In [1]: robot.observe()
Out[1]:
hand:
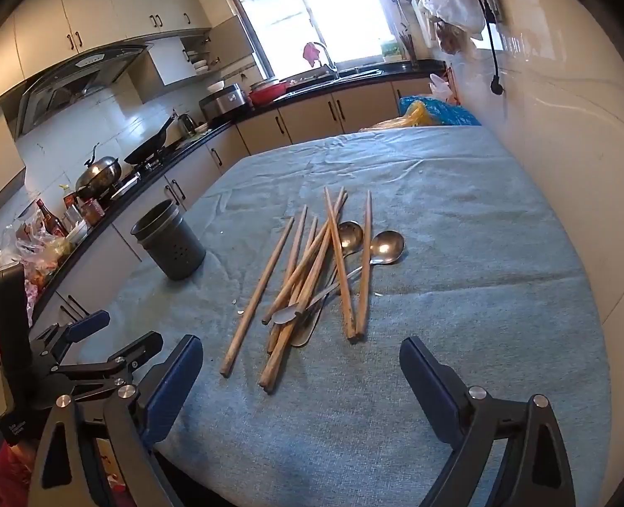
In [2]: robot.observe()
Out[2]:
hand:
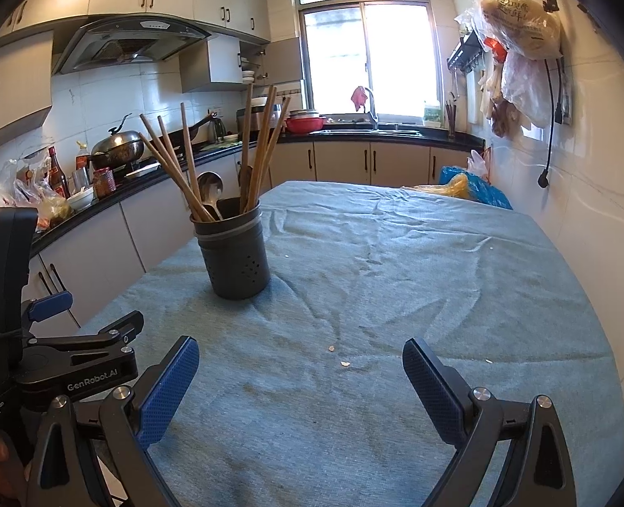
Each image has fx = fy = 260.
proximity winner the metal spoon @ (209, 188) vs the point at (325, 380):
The point at (325, 380).
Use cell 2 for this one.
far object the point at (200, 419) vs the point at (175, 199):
The point at (175, 199).
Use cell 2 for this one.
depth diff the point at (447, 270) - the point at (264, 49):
-141.2 centimetres.
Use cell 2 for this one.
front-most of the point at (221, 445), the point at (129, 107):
The point at (221, 445).
